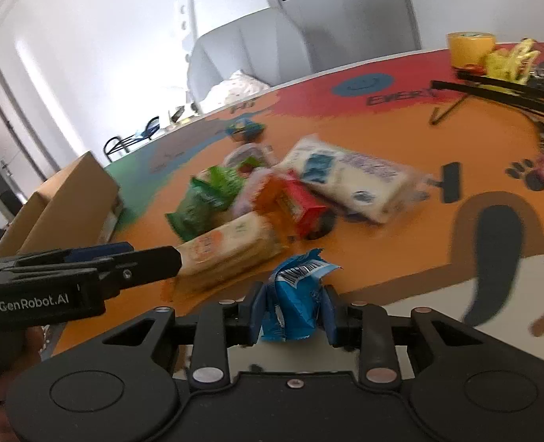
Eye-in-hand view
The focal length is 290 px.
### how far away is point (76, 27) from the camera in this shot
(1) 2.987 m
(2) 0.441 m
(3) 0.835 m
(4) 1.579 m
(4) 1.579 m

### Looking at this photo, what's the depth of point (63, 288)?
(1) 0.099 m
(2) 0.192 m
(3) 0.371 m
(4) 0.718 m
(1) 0.099 m

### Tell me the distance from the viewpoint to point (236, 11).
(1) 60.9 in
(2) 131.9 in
(1) 60.9 in

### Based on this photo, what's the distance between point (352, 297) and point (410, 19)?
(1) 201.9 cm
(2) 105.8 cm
(1) 201.9 cm

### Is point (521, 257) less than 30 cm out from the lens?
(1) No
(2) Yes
(2) Yes

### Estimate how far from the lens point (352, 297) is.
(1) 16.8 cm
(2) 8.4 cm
(1) 16.8 cm

